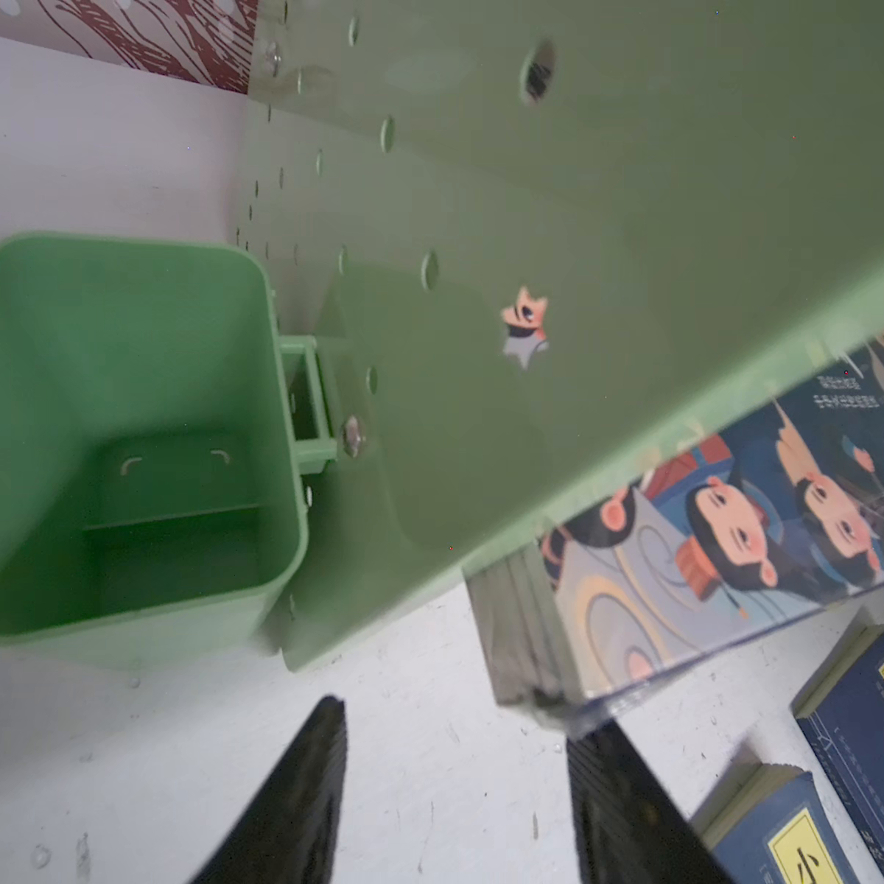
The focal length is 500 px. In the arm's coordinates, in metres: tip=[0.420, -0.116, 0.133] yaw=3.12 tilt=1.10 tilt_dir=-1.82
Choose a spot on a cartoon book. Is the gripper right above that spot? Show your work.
Cartoon book: pixel (854, 483)
Going straight down, the gripper lands at: (452, 718)
Error right in the picture ≈ 0.106 m
Error up in the picture ≈ 0.054 m
Picture right, in the arm's axes = (cos(yaw), sin(yaw)) = (cos(3.12), sin(3.12)) = (-1.000, 0.022)
Picture up, in the arm's axes = (-sin(yaw), cos(yaw)) = (-0.022, -1.000)
Move = error right × picture right + error up × picture up = 0.106 × (-1.000, 0.022) + 0.054 × (-0.022, -1.000) = (-0.107, -0.052) m
New position = tip + move = (0.420, -0.116) + (-0.107, -0.052) = (0.313, -0.168) m
Distance to move = √((-0.107)² + (-0.052)²) = 0.119 m
Lined up (within 0.02 m)? 0.119 ≥ 0.02, so no
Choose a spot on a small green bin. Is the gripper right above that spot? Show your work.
Small green bin: pixel (83, 418)
Going straight down, the gripper lands at: (452, 718)
Error right in the picture ≈ -0.099 m
Error up in the picture ≈ 0.087 m
Picture right, in the arm's axes = (cos(yaw), sin(yaw)) = (cos(3.12), sin(3.12)) = (-1.000, 0.022)
Picture up, in the arm's axes = (-sin(yaw), cos(yaw)) = (-0.022, -1.000)
Move = error right × picture right + error up × picture up = -0.099 × (-1.000, 0.022) + 0.087 × (-0.022, -1.000) = (0.097, -0.089) m
New position = tip + move = (0.420, -0.116) + (0.097, -0.089) = (0.517, -0.205) m
Distance to move = √(0.097² + (-0.089)²) = 0.132 m
Lined up (within 0.02 m)? 0.132 ≥ 0.02, so no
